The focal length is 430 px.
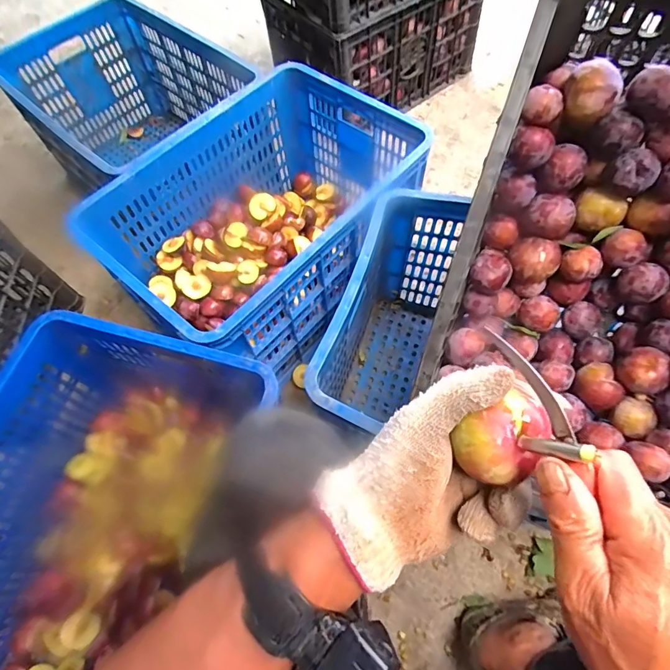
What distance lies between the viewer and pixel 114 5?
1092mm

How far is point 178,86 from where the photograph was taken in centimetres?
124.6

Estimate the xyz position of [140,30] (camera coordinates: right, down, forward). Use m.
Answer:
(-0.526, -0.821, 1.172)

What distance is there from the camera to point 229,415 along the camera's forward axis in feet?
3.300

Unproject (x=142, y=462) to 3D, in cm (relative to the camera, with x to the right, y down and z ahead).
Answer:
(-34.8, 23.0, 78.6)

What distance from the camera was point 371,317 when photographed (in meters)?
0.904

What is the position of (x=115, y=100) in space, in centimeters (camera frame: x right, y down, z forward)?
(-61.8, -66.0, 122.4)

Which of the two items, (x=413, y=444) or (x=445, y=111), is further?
(x=445, y=111)

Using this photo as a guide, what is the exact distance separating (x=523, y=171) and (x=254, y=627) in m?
0.542

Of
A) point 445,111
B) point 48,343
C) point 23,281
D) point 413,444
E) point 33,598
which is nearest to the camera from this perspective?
point 413,444

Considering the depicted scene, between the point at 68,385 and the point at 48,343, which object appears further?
the point at 68,385

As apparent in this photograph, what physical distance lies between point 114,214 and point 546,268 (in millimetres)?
699

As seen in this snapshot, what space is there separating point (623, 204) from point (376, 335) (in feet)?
1.588

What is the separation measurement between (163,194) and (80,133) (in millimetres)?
584

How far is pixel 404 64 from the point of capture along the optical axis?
115.9 centimetres

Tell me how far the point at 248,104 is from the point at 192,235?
286 mm

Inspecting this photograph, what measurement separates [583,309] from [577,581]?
0.488 m

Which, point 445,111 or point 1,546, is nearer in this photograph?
point 1,546

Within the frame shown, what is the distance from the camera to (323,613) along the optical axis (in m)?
0.262

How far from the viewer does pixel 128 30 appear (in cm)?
114.8

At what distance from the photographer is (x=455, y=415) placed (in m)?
0.253

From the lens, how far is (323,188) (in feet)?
3.544

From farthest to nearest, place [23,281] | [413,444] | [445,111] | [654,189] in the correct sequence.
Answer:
[445,111] → [23,281] → [654,189] → [413,444]
